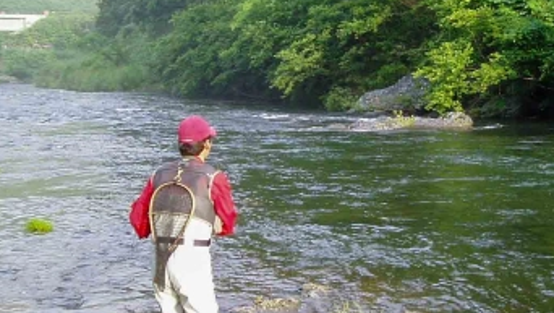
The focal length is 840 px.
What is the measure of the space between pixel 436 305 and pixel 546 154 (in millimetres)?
10603

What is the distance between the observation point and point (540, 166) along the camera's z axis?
15590 mm

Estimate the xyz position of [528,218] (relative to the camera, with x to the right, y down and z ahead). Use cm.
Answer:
(339, 83, 1111)

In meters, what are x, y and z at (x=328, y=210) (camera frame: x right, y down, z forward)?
(0.75, 0.78, 12.33)

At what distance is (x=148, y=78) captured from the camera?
62949mm

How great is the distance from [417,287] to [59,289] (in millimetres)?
3580

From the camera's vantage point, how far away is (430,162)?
16.7 metres

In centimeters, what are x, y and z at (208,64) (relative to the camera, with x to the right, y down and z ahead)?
(-394, -533, 4941)

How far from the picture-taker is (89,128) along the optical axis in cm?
2740

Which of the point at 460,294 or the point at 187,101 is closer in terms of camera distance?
the point at 460,294

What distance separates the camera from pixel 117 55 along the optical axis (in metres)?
72.0

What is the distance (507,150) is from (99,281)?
11596mm

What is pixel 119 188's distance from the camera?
15.2m

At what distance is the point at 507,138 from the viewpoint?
20401 millimetres

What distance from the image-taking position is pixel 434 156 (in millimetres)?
17628

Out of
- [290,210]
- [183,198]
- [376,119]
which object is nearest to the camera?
[183,198]

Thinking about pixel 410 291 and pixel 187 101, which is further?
pixel 187 101

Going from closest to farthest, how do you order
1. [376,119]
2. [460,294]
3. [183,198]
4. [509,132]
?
[183,198]
[460,294]
[509,132]
[376,119]

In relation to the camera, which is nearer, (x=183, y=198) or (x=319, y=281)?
(x=183, y=198)

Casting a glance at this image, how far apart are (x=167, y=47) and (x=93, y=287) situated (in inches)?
1944

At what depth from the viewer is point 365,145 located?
20048 millimetres

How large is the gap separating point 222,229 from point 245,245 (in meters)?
4.41

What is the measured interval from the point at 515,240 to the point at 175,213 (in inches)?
210
